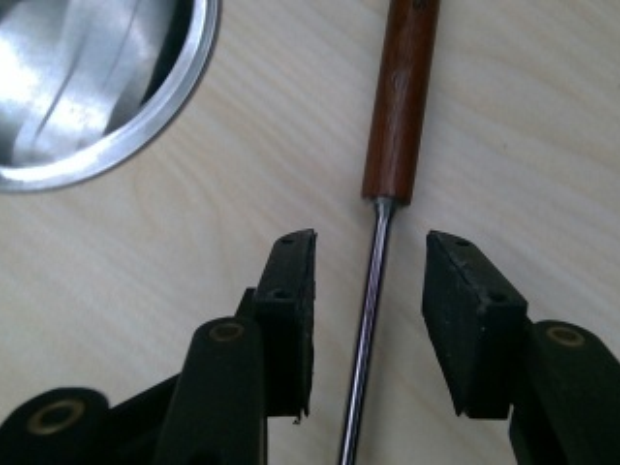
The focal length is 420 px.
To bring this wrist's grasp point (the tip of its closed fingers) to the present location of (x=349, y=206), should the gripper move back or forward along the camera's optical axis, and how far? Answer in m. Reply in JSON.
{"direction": "forward", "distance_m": 0.045}

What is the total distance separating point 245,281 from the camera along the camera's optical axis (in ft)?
0.513

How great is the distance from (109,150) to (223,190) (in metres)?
0.046

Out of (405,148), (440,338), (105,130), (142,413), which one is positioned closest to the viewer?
(142,413)

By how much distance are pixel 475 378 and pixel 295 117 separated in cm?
11.9

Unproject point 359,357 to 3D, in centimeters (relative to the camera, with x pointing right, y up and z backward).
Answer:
(1.5, -3.8, -12.8)

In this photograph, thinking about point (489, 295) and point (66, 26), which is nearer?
point (489, 295)

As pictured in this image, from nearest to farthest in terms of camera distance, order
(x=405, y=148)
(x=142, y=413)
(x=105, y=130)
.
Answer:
(x=142, y=413)
(x=405, y=148)
(x=105, y=130)

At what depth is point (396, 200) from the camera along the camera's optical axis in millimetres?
141

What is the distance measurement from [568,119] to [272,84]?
0.114m

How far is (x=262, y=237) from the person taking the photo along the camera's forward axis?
158mm

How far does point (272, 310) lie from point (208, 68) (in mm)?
125

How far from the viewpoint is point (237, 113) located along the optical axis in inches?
6.41

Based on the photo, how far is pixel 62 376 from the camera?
15.7 cm

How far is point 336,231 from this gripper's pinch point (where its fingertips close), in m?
0.045

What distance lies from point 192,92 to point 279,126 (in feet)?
0.120

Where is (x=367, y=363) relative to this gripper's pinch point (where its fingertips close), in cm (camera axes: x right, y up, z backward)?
(0.4, -3.4, -1.7)

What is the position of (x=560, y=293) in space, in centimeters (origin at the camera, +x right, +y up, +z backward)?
(9.1, -2.2, -14.8)

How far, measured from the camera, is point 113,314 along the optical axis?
158 mm

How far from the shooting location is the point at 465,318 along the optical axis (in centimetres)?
7.5

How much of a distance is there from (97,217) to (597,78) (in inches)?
7.77

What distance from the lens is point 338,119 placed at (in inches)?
6.31

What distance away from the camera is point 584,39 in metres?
0.157

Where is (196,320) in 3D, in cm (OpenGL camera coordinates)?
(-4.1, -3.2, -15.6)

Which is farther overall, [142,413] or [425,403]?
[425,403]

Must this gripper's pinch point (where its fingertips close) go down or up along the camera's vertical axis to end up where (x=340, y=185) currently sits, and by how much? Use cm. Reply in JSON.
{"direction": "up", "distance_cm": 2.4}
